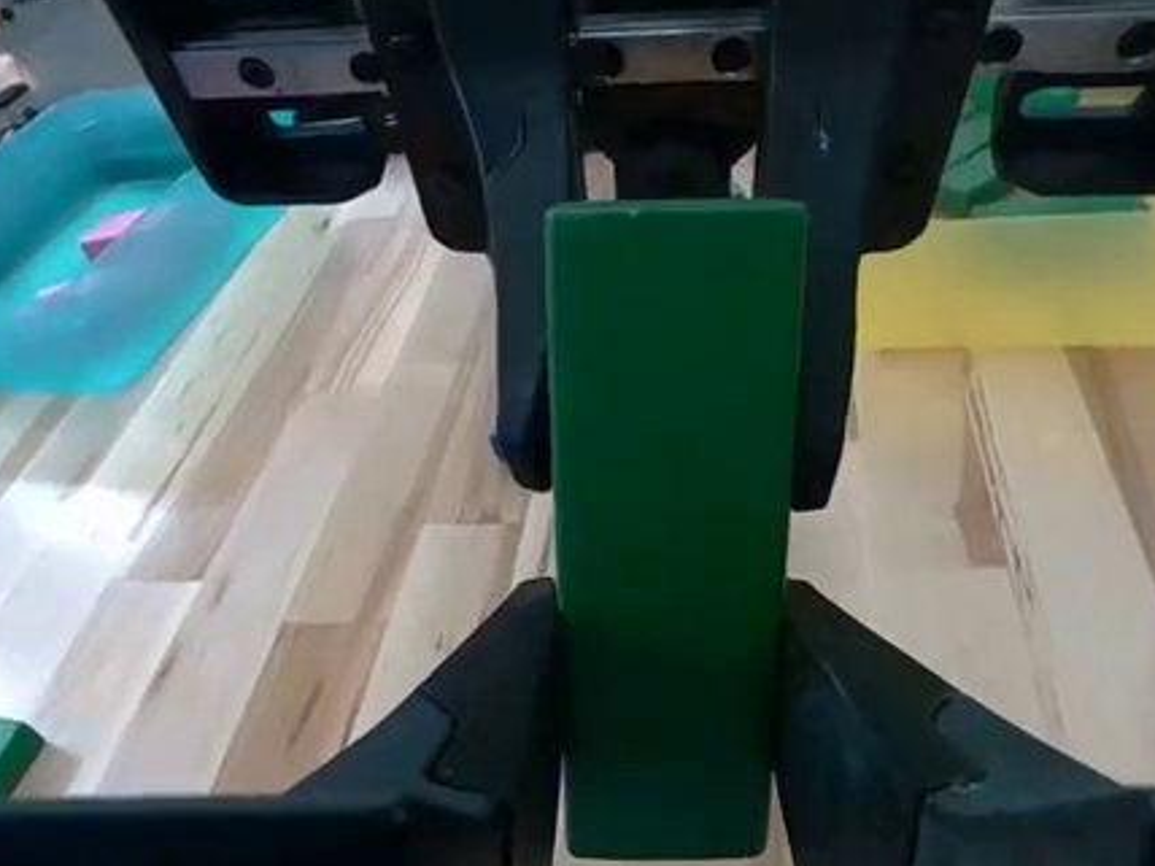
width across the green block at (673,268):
0.024 metres
